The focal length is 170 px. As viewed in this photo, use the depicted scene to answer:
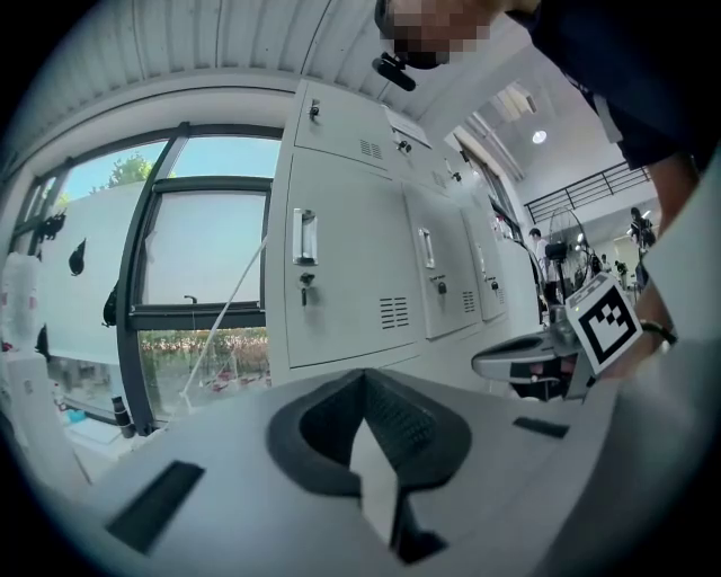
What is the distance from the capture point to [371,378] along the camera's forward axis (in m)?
0.10

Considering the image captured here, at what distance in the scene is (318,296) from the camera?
0.28 metres

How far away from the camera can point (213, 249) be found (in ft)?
2.28

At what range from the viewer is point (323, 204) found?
30.8 cm

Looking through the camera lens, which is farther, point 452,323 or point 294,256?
point 452,323

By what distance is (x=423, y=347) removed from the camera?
354 millimetres

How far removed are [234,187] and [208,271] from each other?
53.0cm

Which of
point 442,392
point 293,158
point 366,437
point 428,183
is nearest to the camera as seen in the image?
point 442,392

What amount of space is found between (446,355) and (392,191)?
44.0cm

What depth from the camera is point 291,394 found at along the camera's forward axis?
7.4cm

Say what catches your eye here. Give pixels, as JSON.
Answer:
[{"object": "large window", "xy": [204, 242]}]

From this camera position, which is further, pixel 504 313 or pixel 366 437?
pixel 504 313

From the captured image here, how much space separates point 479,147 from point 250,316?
577.8 centimetres

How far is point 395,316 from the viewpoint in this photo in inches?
13.24

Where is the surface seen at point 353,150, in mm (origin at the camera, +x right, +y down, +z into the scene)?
(-22, -355, 371)

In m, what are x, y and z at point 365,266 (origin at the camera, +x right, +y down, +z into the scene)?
(0.008, -0.041, 0.324)

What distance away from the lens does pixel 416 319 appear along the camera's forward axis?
0.36 m

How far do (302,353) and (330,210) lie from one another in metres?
0.26
